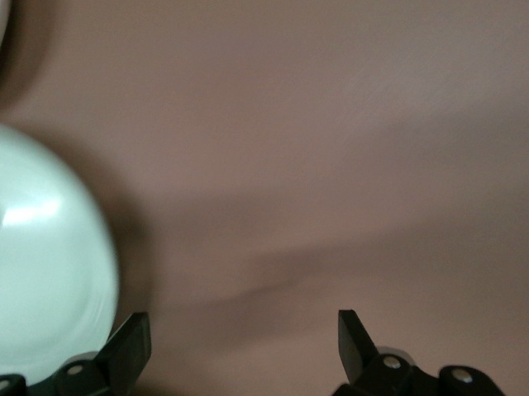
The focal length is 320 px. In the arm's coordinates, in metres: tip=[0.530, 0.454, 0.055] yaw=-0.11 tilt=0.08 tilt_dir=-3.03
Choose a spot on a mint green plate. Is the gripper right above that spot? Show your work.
Mint green plate: at (58, 255)
Spot straight below the gripper: (257, 272)
Gap right in the image ≈ -0.144 m
Gap up in the image ≈ 0.011 m
Image right, in the arm's axes = (cos(yaw), sin(yaw)) = (cos(-0.11), sin(-0.11)) = (0.994, -0.110)
Image up, in the arm's axes = (-sin(yaw), cos(yaw)) = (0.110, 0.994)
Move = gap right * image right + gap up * image up = -0.144 * (0.994, -0.110) + 0.011 * (0.110, 0.994) = (-0.142, 0.027) m
Goal = tip + move = (0.530, 0.454) + (-0.142, 0.027) = (0.388, 0.481) m
Distance to move = sqrt((-0.142)^2 + 0.027^2) = 0.145 m
Lined up (within 0.02 m)? 0.145 >= 0.02, so no
